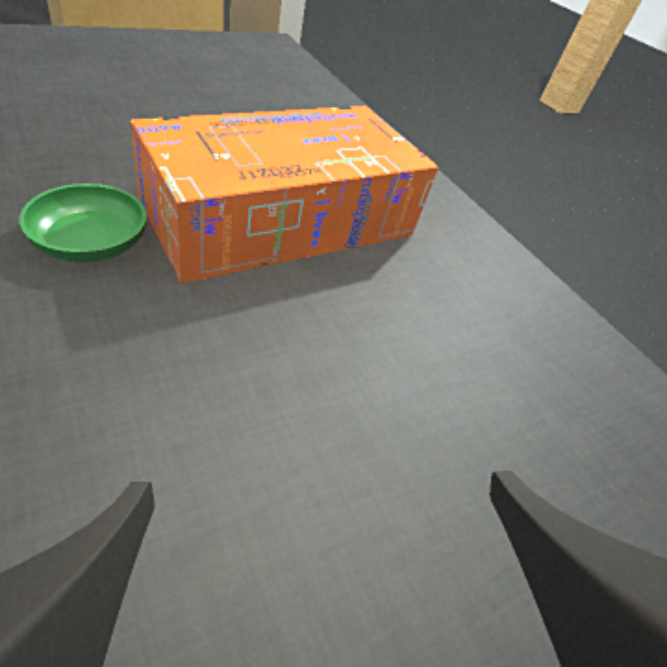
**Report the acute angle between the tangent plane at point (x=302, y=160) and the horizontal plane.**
0°

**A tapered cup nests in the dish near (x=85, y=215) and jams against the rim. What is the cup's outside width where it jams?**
0.066 m

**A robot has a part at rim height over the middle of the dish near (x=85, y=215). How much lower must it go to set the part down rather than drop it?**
0.014 m

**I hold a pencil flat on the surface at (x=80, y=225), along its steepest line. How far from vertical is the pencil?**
90°

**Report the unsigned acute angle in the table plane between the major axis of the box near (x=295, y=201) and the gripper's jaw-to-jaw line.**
27°

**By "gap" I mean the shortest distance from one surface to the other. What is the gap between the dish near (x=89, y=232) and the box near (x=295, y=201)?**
0.004 m

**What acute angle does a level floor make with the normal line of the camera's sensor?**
46°

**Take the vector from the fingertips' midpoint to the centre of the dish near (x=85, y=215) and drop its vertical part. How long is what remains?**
0.241 m

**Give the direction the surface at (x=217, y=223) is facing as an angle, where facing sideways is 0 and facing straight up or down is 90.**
0°

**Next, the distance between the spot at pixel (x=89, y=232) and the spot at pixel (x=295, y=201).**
0.133 m

